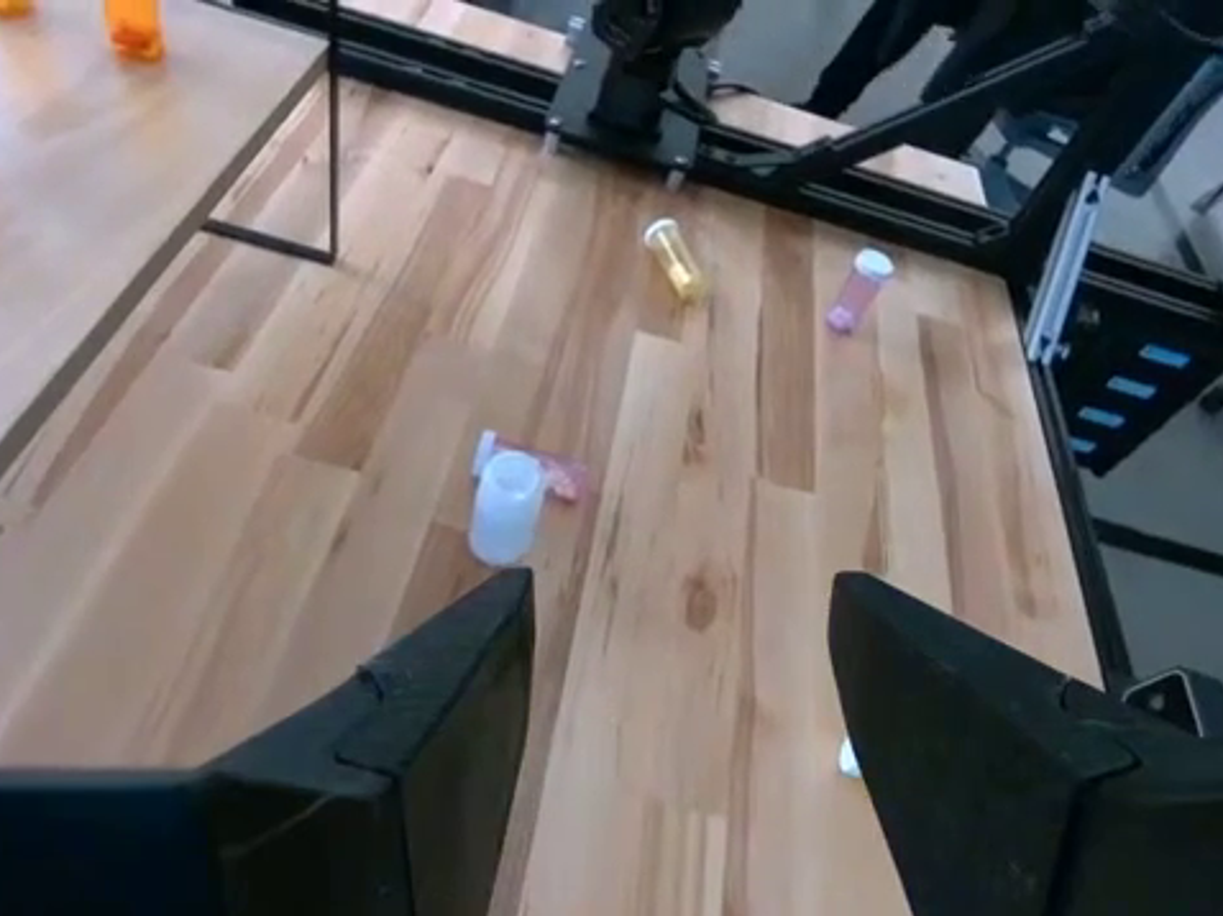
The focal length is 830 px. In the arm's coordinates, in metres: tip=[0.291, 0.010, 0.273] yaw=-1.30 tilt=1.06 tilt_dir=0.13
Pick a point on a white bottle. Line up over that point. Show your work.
White bottle: pixel (502, 502)
Going straight down, the gripper lands: below the image
Gap right in the image ≈ -0.016 m
Gap up in the image ≈ 0.187 m
Image right, in the arm's axes = (cos(yaw), sin(yaw)) = (cos(-1.30), sin(-1.30)) = (0.267, -0.964)
Image up, in the arm's axes = (-sin(yaw), cos(yaw)) = (0.964, 0.267)
Move = gap right × image right + gap up × image up = -0.016 × (0.267, -0.964) + 0.187 × (0.964, 0.267) = (0.176, 0.065) m
Goal = tip + move = (0.291, 0.010) + (0.176, 0.065) = (0.467, 0.075) m
Distance to move = √(0.176² + 0.065²) = 0.188 m
Lined up already (within 0.02 m)? 0.188 ≥ 0.02, so no
